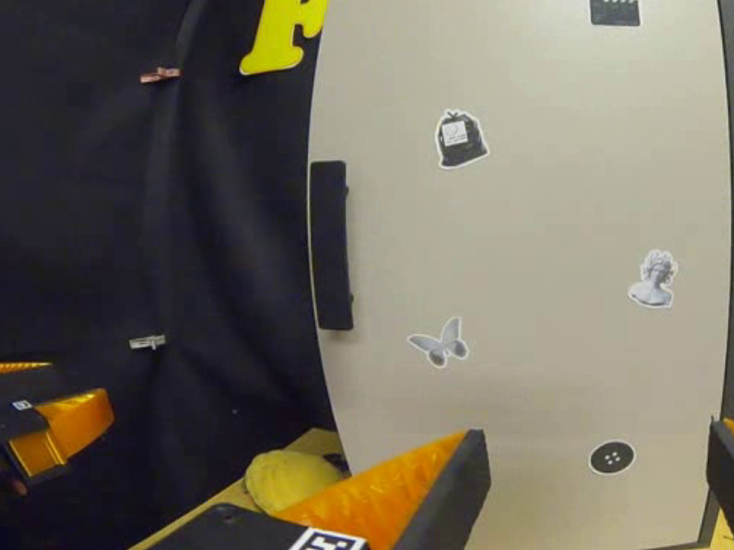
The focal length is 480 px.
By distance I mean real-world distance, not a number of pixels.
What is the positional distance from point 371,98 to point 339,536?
32.7 centimetres

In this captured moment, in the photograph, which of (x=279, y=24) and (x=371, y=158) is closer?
(x=371, y=158)

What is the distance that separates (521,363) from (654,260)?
0.449 feet

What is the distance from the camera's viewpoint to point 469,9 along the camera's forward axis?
0.303 metres

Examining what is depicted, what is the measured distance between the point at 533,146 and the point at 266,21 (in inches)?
37.23

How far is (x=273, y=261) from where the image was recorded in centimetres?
97.0

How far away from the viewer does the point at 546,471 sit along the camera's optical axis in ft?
1.169

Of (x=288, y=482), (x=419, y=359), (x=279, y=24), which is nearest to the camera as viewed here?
(x=419, y=359)

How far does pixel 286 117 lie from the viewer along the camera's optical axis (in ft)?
3.152

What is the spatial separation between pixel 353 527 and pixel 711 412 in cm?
35.3

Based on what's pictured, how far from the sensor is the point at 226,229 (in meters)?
0.987

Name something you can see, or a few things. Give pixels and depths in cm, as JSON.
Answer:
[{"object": "door", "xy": [521, 225], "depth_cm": 32.1}]

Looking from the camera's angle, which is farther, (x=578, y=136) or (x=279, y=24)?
(x=279, y=24)

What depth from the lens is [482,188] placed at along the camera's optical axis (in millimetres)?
325

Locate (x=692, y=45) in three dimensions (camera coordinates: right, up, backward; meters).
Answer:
(0.231, 0.203, -0.251)

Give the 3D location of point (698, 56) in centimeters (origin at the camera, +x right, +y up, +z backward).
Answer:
(23.6, 19.3, -25.1)

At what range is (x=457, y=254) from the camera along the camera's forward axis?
340mm

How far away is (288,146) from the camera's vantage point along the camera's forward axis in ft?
3.154
